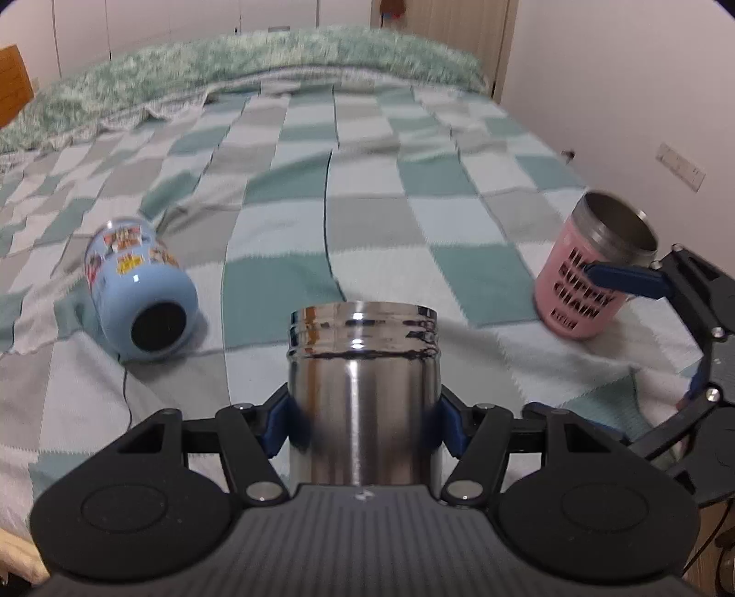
> Range to point <578, 547>?
A) 4 cm B) 7 cm
A
> Could you work out the distance between point <273, 76> and point <578, 547>?
A) 92 cm B) 52 cm
A
> Give the depth of point <646, 171> relative to the camera.
A) 311 cm B) 178 cm C) 102 cm
C
